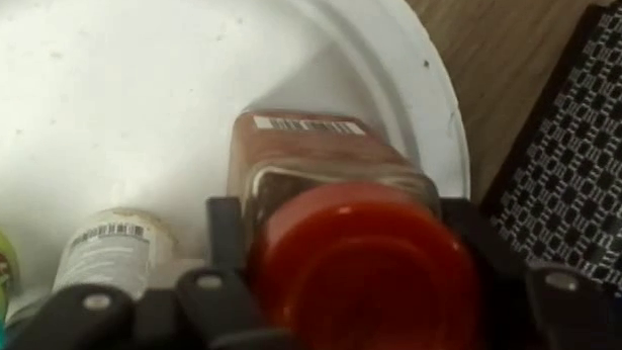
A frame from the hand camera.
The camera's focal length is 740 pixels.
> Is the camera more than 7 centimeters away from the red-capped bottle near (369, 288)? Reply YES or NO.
YES
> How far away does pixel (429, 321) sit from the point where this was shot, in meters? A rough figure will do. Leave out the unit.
0.14
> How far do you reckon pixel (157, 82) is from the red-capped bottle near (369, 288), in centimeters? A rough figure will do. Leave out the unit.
11
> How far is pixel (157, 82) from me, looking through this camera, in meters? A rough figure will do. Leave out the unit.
0.23
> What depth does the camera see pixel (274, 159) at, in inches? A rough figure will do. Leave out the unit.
7
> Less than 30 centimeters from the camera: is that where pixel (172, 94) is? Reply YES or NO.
YES
